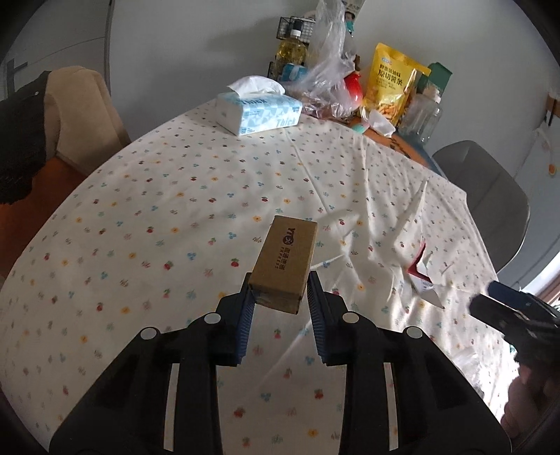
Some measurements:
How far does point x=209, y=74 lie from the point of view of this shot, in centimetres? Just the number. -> 82.1
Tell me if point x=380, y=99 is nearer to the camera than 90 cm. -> yep
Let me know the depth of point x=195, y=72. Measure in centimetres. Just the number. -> 82.1
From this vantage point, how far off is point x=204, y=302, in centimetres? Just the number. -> 14.6
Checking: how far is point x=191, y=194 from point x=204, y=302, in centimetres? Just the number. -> 12.1
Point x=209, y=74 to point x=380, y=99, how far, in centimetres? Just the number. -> 78.8
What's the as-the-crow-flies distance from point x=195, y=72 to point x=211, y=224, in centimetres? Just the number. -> 104.8
